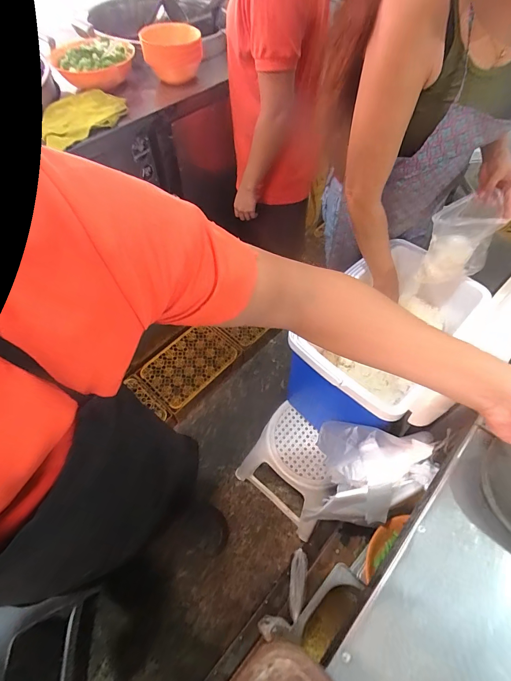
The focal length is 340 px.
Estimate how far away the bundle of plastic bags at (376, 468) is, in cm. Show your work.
Endpoints: (300, 520), (430, 435)
Physical span ≈ 30.4 cm
Span in the image = √((430 − 300)² + (520 − 435)²) = 155 px
Distance from the camera = focal length × physical span / span in the image = 340 × 30.4 / 155 = 66.7 cm
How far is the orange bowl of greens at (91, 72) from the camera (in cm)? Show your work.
Endpoints: (50, 62), (131, 66)
Physical span ≈ 22.0 cm
Span in the image = √((131 − 50)² + (66 − 62)²) = 81 px
Distance from the camera = focal length × physical span / span in the image = 340 × 22.0 / 81 = 92.3 cm
